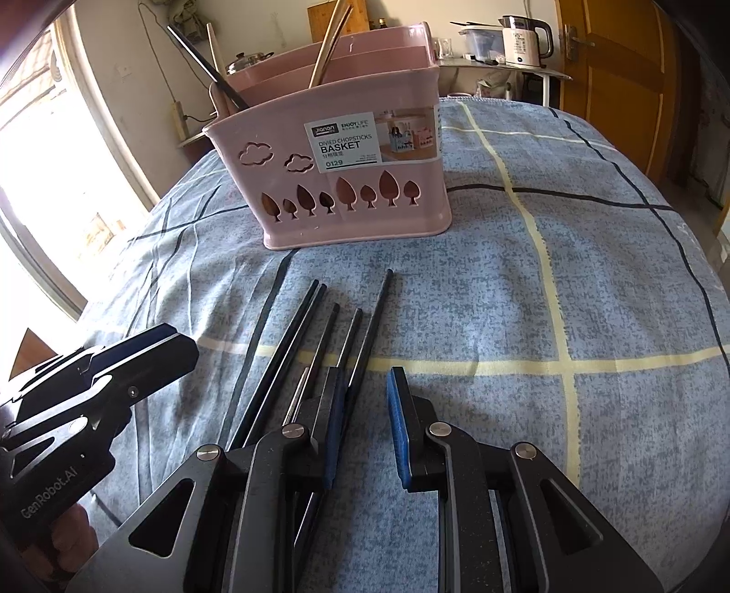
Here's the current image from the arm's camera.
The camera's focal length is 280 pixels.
Query: Which lies at the greater depth: point (332, 127) or point (352, 456)?
Result: point (332, 127)
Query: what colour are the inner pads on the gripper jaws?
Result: Blue
Query: Estimate the distance between the camera and the table at (570, 283). Use cm. Just the number.
Result: 13.1
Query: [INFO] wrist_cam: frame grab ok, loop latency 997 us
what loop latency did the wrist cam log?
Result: The wrist cam logged a loop latency of 997 us.
Query: distance from camera to the pink divided chopstick basket at (346, 168) in cm? Just the number.
Result: 15.4
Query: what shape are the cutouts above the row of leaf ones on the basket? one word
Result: Clouds
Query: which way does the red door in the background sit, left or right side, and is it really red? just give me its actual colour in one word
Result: Brown
Query: So how far away from us is point (499, 495) in this picture in cm? Just the number.
Result: 6.1
